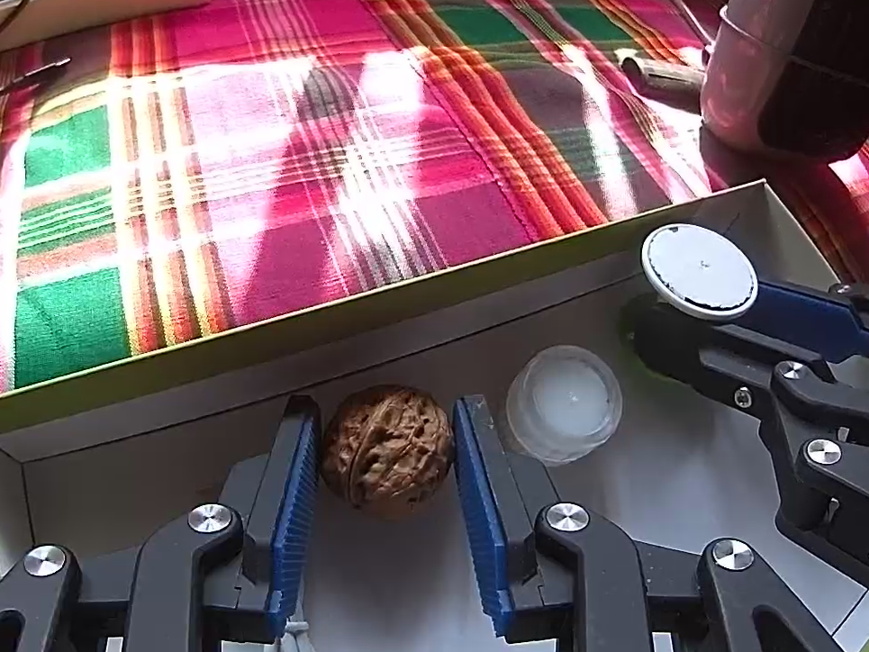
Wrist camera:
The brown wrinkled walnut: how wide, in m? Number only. 0.026
